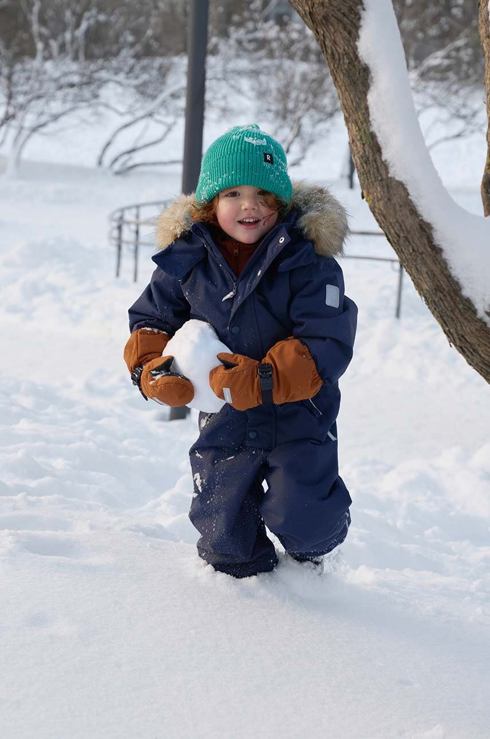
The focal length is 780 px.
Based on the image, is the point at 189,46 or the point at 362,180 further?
the point at 189,46

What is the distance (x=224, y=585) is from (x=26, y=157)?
26.2m

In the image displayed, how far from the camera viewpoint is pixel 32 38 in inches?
903

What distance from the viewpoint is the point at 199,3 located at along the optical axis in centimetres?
536

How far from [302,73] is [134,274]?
46.7ft

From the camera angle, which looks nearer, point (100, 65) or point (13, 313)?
point (13, 313)

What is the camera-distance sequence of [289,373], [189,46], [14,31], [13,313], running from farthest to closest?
1. [14,31]
2. [13,313]
3. [189,46]
4. [289,373]

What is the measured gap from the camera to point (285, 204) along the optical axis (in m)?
2.59

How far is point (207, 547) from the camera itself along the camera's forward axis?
8.84 ft

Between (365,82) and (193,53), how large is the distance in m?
3.43

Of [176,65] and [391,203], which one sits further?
[176,65]

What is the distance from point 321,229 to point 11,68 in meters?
22.0

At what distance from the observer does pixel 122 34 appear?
23.8 m

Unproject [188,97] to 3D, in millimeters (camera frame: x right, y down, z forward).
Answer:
(-406, -1945, 5555)

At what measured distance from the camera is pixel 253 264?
2.49m

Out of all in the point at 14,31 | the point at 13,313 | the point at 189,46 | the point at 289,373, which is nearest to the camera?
the point at 289,373

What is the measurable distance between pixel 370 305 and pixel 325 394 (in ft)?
19.7

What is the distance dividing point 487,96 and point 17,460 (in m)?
2.69

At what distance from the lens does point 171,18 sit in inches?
953

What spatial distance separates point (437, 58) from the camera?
22.2 meters

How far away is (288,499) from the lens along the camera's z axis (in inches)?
100

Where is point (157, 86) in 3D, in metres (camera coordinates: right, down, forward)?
(-2.71, -8.73, 23.97)

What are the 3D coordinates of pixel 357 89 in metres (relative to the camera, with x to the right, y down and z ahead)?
(0.34, -0.86, 2.38)
